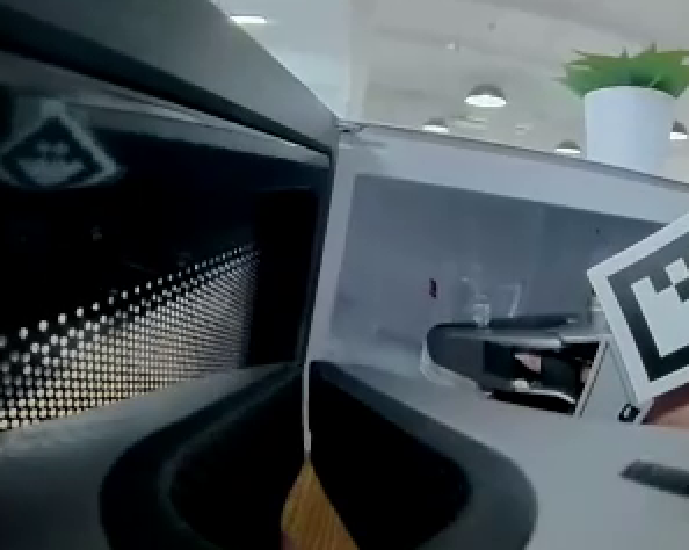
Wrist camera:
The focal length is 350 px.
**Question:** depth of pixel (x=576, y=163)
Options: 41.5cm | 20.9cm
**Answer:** 20.9cm

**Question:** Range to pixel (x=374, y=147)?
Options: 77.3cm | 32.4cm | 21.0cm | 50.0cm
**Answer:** 21.0cm

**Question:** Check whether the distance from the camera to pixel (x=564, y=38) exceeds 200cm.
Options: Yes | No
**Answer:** Yes

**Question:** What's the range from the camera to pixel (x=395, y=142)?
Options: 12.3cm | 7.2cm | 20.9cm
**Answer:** 20.9cm

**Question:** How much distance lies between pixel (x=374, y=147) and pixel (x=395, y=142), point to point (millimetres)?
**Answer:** 14mm.

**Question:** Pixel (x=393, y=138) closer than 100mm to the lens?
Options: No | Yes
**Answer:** No

